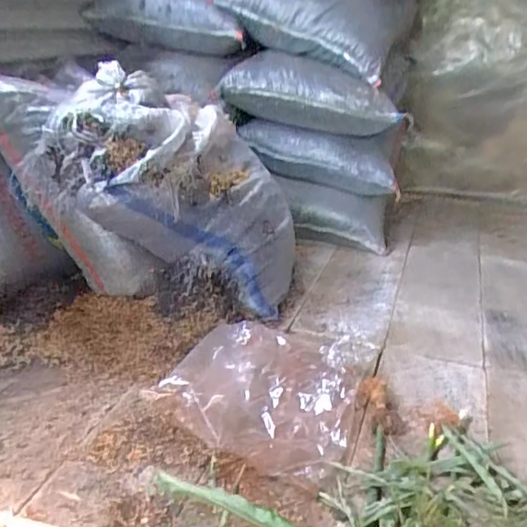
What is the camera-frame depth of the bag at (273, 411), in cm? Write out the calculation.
Edges: (141, 391), (345, 453)
Actual size parallel to the image plane ≈ 37.9 cm
Apparent size = √((345 - 141)² + (453 - 391)²) = 213 px
Focal length ≈ 540 px
Distance from the camera = focal length · actual size / apparent size = 540 · 37.9 / 213 = 96.1 cm
